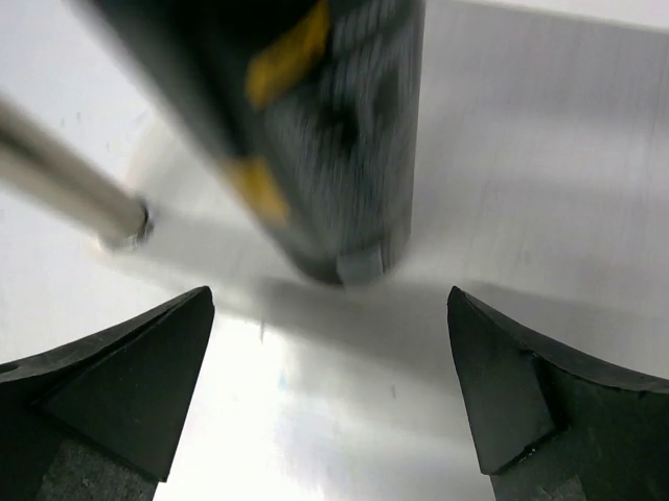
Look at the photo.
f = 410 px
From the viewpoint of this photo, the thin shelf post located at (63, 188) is fifteen centimetres away.
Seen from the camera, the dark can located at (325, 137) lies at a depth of eight centimetres.
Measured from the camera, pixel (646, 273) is sixteen centimetres away.
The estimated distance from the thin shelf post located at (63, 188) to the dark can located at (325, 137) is twelve centimetres.
